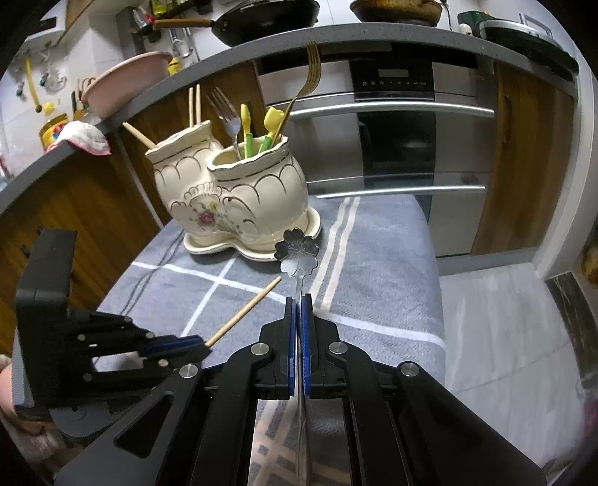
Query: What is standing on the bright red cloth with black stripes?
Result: The cloth is actually grey-blue with pale stripes, and a cream ceramic utensil holder stands on it.
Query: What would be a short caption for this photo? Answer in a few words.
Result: Gripper holding a utensil in a kitchen
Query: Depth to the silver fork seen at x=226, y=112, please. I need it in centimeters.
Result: Approximately 21.2 centimeters
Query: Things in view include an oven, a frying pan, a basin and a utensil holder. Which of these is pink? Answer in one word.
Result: Basin
